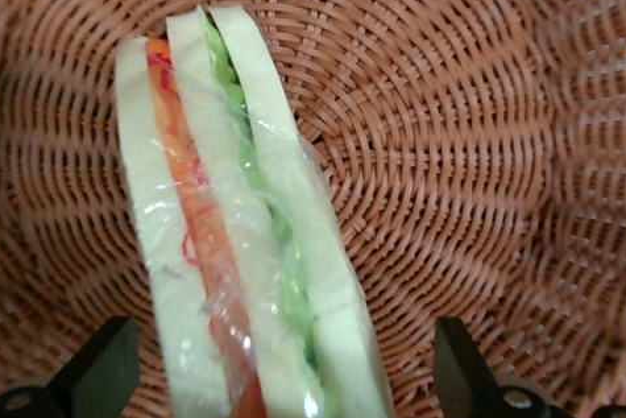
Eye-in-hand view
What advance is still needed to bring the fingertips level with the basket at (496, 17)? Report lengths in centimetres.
~3.9 centimetres
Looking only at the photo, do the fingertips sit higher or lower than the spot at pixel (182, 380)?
higher
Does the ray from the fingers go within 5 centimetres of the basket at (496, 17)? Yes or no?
no
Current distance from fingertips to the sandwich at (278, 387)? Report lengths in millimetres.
~45 millimetres
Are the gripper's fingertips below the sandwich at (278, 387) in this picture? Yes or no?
no
